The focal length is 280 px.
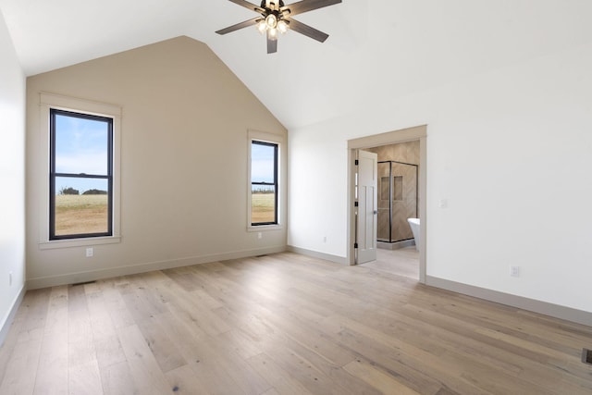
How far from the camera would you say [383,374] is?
1.90 metres

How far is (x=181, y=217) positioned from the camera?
4.71 metres

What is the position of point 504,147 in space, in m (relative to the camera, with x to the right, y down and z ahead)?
(2.36, -0.57, 3.17)

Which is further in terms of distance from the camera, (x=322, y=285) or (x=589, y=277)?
(x=322, y=285)

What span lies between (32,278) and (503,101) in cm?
607

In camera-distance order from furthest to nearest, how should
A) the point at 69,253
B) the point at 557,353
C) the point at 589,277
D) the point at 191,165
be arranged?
the point at 191,165, the point at 69,253, the point at 589,277, the point at 557,353

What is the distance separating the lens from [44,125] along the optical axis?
11.8 feet

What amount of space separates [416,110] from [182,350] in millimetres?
3959

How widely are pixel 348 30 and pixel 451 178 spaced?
2.30 metres

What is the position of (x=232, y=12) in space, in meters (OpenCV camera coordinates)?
(-0.86, -2.52, 3.81)

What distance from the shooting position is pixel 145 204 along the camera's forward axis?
14.3ft

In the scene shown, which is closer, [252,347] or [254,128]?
[252,347]

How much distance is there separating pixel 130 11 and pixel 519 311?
524 centimetres

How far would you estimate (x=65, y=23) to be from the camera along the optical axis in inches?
106

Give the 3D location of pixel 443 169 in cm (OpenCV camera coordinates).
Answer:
(195, -37, 370)

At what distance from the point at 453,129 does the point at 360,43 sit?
164 centimetres

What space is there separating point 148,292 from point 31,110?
2.71 metres

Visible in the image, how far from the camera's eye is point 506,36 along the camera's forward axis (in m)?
2.88

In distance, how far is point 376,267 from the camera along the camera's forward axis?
4789 millimetres

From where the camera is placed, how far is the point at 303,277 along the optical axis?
13.6 ft

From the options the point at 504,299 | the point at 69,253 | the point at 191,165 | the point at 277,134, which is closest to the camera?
the point at 504,299

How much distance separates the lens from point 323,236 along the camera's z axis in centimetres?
536

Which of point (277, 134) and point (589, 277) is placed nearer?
point (589, 277)
